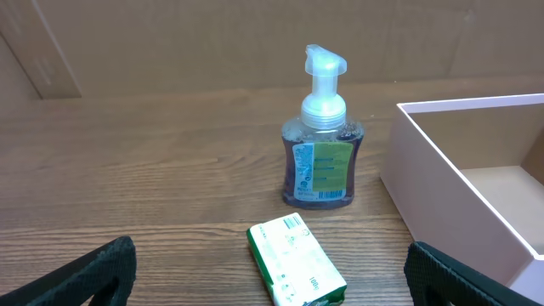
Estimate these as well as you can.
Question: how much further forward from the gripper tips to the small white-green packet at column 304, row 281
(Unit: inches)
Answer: 3.1 in

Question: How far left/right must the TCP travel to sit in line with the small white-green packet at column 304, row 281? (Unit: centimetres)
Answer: right: 2.6 cm

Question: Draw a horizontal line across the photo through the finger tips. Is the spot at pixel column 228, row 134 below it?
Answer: no

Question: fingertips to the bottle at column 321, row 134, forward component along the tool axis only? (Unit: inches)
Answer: 6.5 in

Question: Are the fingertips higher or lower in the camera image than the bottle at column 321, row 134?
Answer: lower

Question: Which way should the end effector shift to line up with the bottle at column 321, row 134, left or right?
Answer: right

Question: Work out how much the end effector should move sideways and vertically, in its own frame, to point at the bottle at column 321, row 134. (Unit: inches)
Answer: right: 1.8 in, down: 0.9 in

